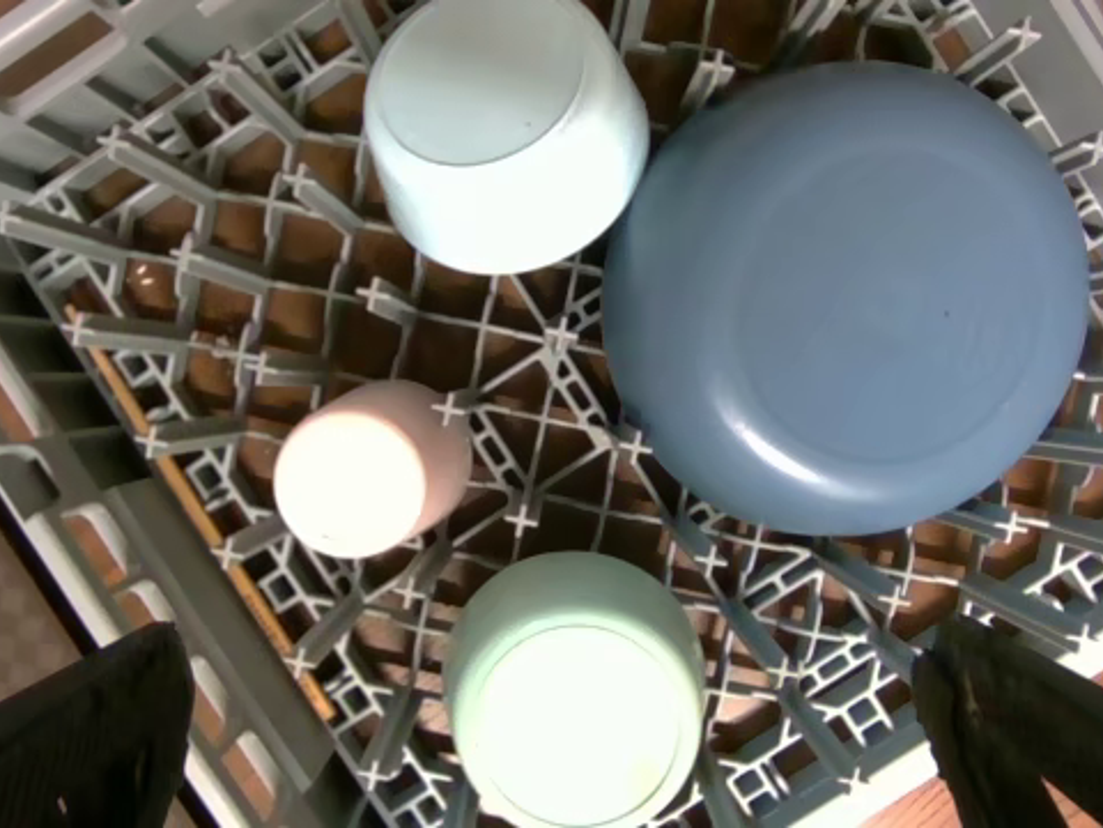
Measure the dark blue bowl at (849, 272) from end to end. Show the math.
Physical span ≈ 18.6 cm
Endpoints: (605, 300), (1085, 300)
Span in pixels = 1085 - 605 = 480 px
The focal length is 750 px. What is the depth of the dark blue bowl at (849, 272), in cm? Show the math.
Depth = focal length * physical span / span in pixels = 750 * 18.6 / 480 = 29.1 cm
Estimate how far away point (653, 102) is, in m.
0.365
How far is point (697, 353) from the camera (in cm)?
27.7
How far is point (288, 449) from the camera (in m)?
0.276
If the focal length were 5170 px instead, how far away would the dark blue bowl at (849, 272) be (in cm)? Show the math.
Depth = focal length * physical span / span in pixels = 5170 * 18.6 / 480 = 200.3 cm
